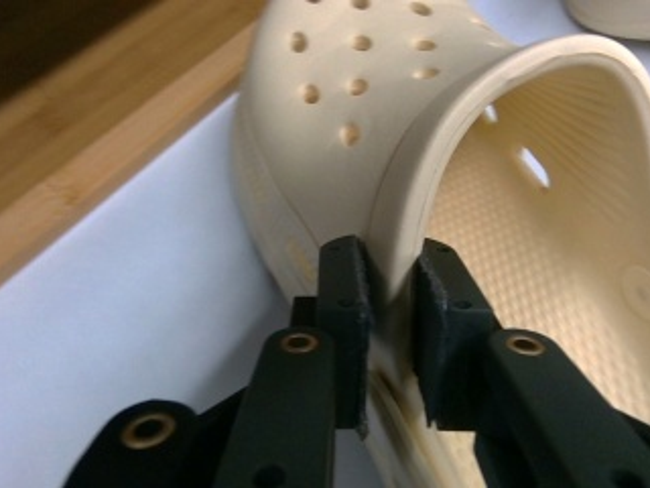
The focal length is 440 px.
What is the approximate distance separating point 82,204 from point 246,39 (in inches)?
4.59

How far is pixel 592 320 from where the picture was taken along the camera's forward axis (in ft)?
0.531

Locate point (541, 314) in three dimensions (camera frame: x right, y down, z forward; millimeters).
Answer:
(82, 27, 164)

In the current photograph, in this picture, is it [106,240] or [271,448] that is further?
[106,240]

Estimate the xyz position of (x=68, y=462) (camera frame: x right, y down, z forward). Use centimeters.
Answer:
(-8.8, 7.5, 15.4)

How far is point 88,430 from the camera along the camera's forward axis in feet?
0.519

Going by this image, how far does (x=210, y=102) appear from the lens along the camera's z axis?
0.215 meters

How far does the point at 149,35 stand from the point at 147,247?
123 mm

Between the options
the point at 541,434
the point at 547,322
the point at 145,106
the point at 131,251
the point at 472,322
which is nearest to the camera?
the point at 541,434

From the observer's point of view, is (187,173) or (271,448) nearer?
(271,448)

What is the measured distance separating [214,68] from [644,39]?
8.81 inches

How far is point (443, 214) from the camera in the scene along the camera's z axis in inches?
7.19

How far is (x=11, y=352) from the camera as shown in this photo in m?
0.170

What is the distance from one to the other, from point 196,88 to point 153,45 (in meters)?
0.042

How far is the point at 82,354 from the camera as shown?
169 millimetres

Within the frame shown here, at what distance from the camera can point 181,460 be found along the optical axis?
0.053 m

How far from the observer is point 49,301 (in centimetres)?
17.8

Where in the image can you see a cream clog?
(484, 153)
